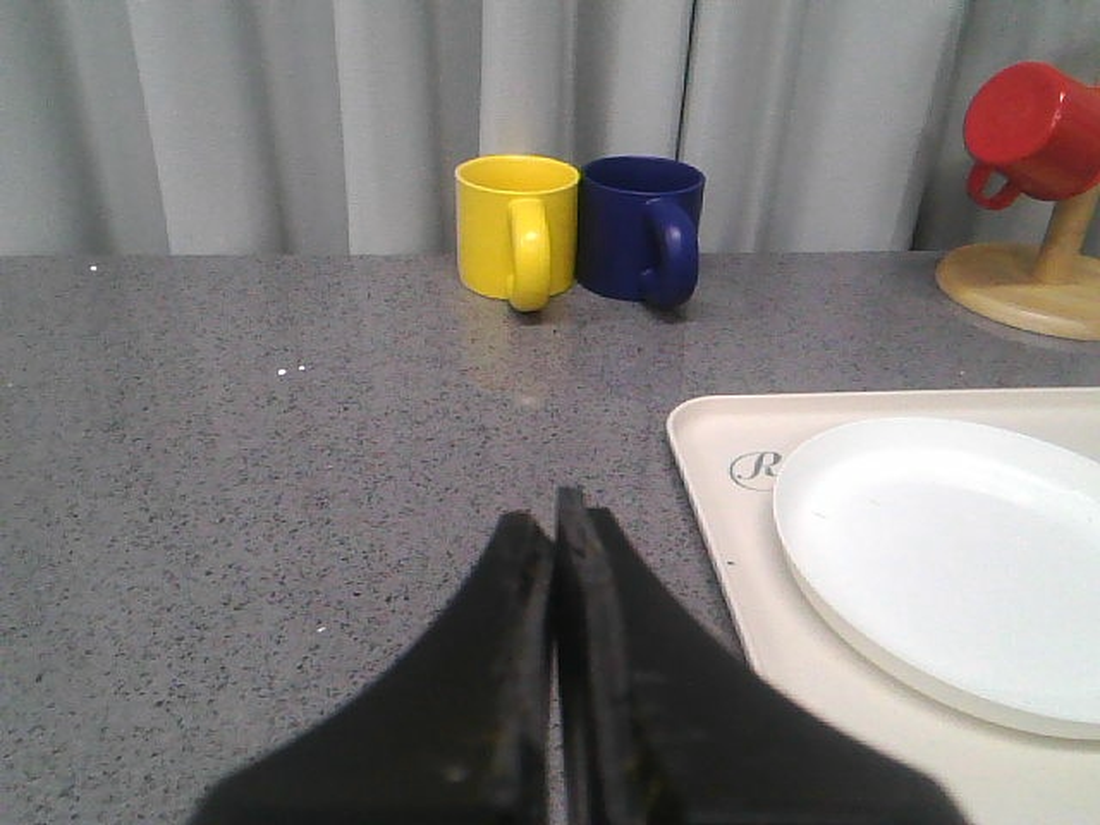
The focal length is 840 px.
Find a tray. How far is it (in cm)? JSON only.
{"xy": [1009, 777], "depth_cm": 28.6}
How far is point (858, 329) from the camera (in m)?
0.574
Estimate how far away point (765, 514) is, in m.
0.402
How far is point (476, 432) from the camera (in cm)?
45.7
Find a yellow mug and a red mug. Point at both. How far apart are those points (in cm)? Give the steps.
Yellow mug: pixel (518, 198), depth ≈ 55.8 cm
Red mug: pixel (1033, 119), depth ≈ 50.9 cm
Offset in the image plane ≈ 31.3 cm
Depth offset = 55.8 - 50.9 = 4.9 cm
Straight-line distance = √(offset in the image plane² + depth offset²) = √(31.3² + 4.9²) = 31.7 cm
